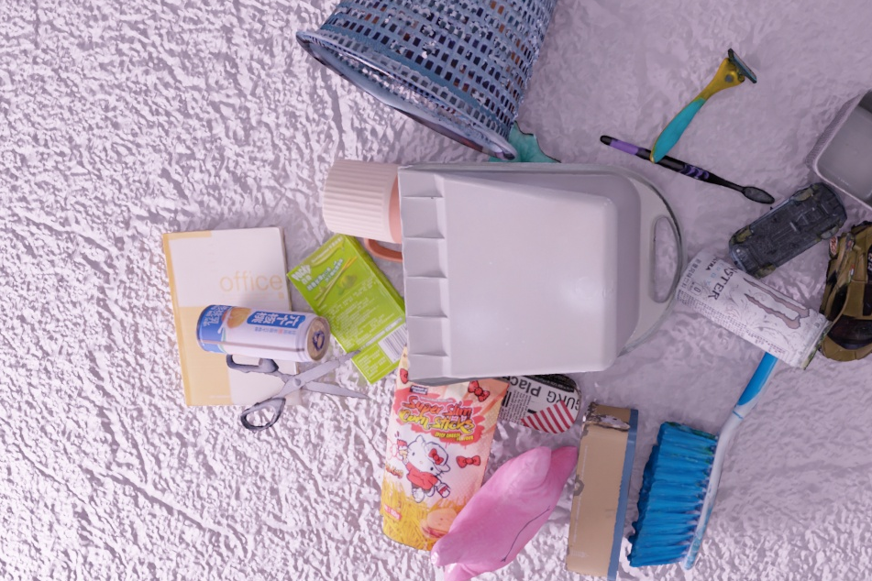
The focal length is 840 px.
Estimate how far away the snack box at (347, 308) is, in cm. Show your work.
Edges: (309, 254), (396, 367)
Actual size across the view ~ 15.6 cm
Size in the image = sqrt((396 - 309)**2 + (367 - 254)**2) = 143 px
Distance = focal length * actual size / size in the image = 840 * 15.6 / 143 = 91.6 cm
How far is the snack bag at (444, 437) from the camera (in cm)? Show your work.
Edges: (463, 382), (420, 550)
Actual size across the view ~ 18.6 cm
Size in the image = sqrt((463 - 420)**2 + (550 - 382)**2) = 173 px
Distance = focal length * actual size / size in the image = 840 * 18.6 / 173 = 90.3 cm
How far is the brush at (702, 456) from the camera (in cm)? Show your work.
Edges: (769, 353), (682, 565)
Actual size across the view ~ 23.9 cm
Size in the image = sqrt((769 - 682)**2 + (565 - 353)**2) = 229 px
Distance = focal length * actual size / size in the image = 840 * 23.9 / 229 = 87.7 cm
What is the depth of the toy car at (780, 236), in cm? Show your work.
Edges: (733, 262), (839, 198)
Actual size across the view ~ 12.3 cm
Size in the image = sqrt((839 - 733)**2 + (262 - 198)**2) = 124 px
Distance = focal length * actual size / size in the image = 840 * 12.3 / 124 = 83.3 cm
